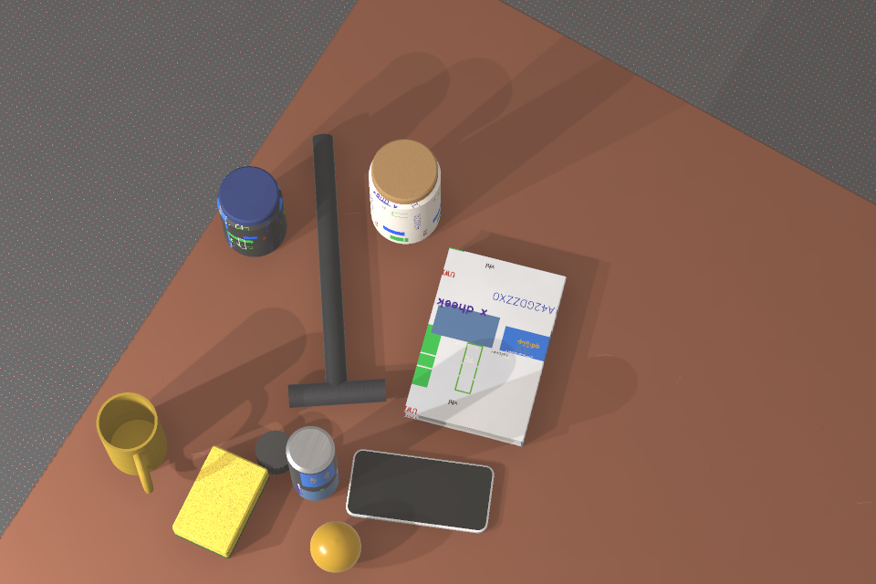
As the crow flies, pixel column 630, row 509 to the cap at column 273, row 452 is 0.41 metres.
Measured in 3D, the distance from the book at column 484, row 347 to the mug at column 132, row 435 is 0.41 metres.
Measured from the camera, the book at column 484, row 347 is 2.80 metres away.
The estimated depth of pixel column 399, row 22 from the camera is 2.95 metres.
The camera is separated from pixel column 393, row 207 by 2.75 metres.
